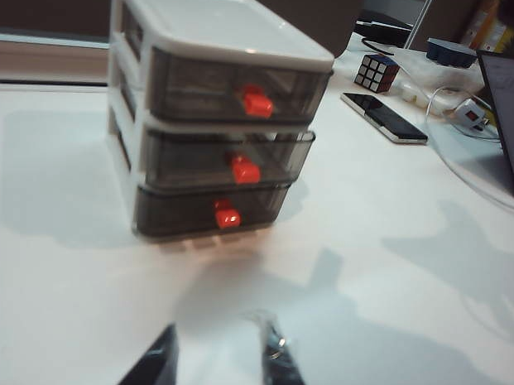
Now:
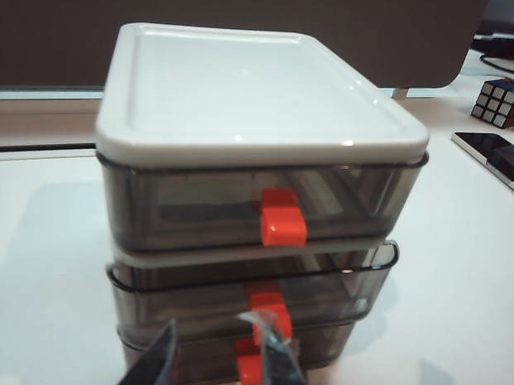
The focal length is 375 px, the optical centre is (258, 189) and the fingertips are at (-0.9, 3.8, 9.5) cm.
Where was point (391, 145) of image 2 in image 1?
[314, 61]
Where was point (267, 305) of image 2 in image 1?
[242, 162]
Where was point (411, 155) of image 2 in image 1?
[325, 68]
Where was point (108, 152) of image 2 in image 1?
[159, 44]
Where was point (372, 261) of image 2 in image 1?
[302, 138]
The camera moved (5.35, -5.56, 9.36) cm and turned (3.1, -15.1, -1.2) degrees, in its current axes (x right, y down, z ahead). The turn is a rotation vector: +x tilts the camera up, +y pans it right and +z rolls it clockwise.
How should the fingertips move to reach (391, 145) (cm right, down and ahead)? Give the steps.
Same point in image 1: (314, 61)
Lens distortion: small
Without the rotation = (314, 61) rotated by (-3.1, 15.1, 1.2) degrees = (423, 77)
Disparity in y = 77 - 145 = -68 px
Pixels from centre = 77 - 189 = -112 px
Depth = (focal length · move down - pixels from centre · move ahead) / disparity = (375 · (-5.56) - (-112) · 9.36) / (-68) = (-2085 - (-1048.32)) / (-68) = -1036.68 / (-68) = 15.2 cm
Right of the camera = (x - centre x) · depth / focal length = (391 - 258) · 15.2 / 375 = 5.4 cm
Down from the camera = (y - centre y) · depth / focal length = (145 - 189) · 15.2 / 375 = -1.8 cm
From the fingertips = (right, down, depth) - fingertips = (5.4, -1.8, 15.2) - (-0.9, 3.8, 9.5) = (6.3, -5.6, 5.7) cm
If I closed now, would that point be between the fingertips? no
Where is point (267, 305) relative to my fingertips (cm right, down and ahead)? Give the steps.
Same point in image 1: (242, 162)
Lens distortion: small
Without the rotation = (242, 162) rotated by (-3.1, 15.1, 1.2) degrees = (343, 183)
Disparity in y = 183 - 305 = -122 px
Pixels from centre = 183 - 189 = -6 px
Depth = (focal length · move down - pixels from centre · move ahead) / disparity = (375 · (-5.56) - (-6) · 9.36) / (-122) = (-2085 - (-56.16)) / (-122) = -2028.84 / (-122) = 16.6 cm
Right of the camera = (x - centre x) · depth / focal length = (267 - 258) · 16.6 / 375 = 0.4 cm
Down from the camera = (y - centre y) · depth / focal length = (305 - 189) · 16.6 / 375 = 5.1 cm
From the fingertips = (right, down, depth) - fingertips = (0.4, 5.1, 16.6) - (-0.9, 3.8, 9.5) = (1.3, 1.3, 7.1) cm
If I closed now, would that point be between the fingertips? no
